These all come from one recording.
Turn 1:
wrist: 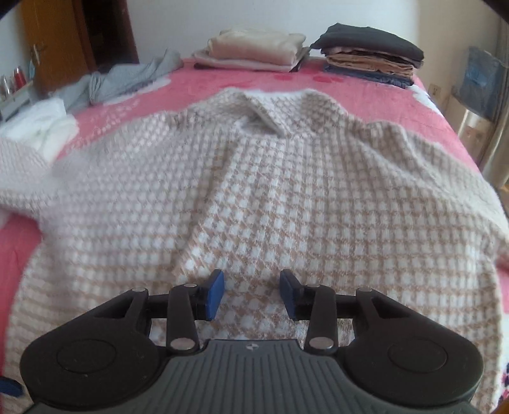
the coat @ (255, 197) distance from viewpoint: 19.3 cm
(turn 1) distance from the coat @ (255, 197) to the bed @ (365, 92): 38.6 cm
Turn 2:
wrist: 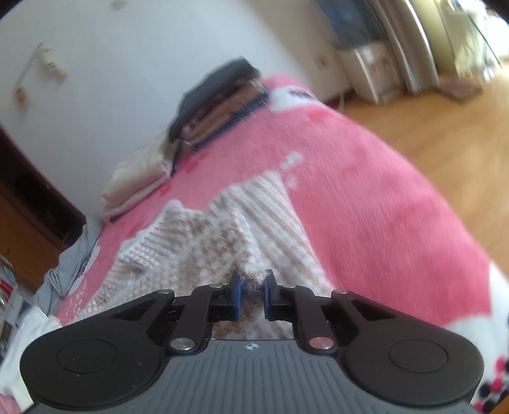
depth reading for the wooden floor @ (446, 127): 76.1 cm
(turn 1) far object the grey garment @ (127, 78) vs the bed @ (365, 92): The grey garment
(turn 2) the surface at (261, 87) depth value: 50.2 cm
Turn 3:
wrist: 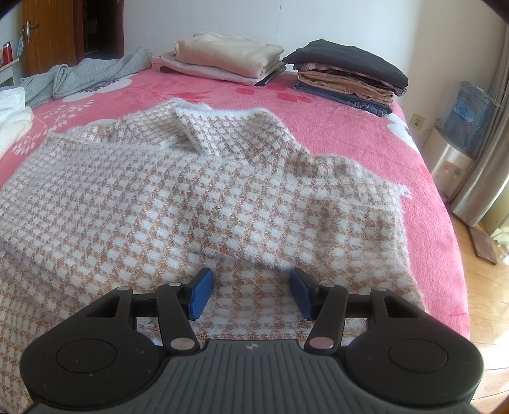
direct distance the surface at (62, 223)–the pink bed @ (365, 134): 43.2 cm
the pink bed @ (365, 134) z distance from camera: 35.7 cm
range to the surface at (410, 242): 20.2 cm
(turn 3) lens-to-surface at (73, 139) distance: 23.1 cm
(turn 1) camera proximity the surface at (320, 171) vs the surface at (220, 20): The surface at (320, 171)
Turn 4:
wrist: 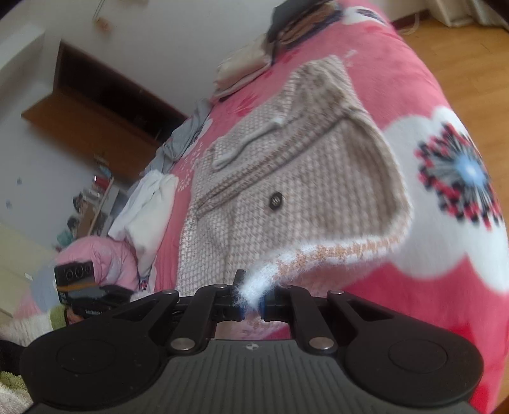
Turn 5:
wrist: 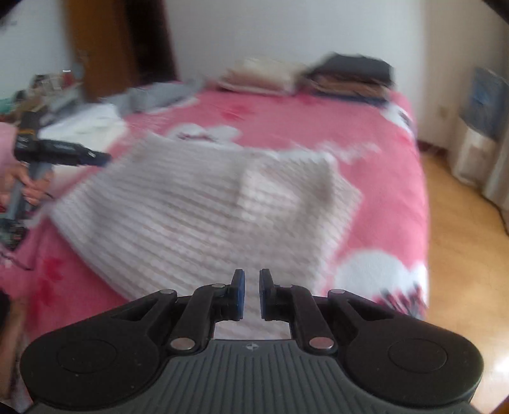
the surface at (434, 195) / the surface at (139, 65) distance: 311.8 cm
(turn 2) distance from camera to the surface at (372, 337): 5.7 cm
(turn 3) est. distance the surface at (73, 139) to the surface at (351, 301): 33.9 cm
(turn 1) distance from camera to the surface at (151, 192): 21.6 cm
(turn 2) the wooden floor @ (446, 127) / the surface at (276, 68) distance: 100.5 cm
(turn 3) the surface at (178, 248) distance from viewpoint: 15.0 cm
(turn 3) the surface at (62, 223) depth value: 14.7 cm
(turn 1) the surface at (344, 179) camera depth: 21.2 cm
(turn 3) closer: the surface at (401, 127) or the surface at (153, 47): The surface at (401, 127)
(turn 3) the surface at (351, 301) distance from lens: 8.3 cm
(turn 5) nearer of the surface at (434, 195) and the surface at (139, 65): The surface at (434, 195)
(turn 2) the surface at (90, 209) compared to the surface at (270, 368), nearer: The surface at (270, 368)
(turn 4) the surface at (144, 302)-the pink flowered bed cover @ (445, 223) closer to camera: The surface at (144, 302)
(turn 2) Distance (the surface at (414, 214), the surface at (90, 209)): 216.2 cm
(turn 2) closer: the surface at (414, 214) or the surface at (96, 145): The surface at (414, 214)
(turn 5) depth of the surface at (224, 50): 154.2 cm
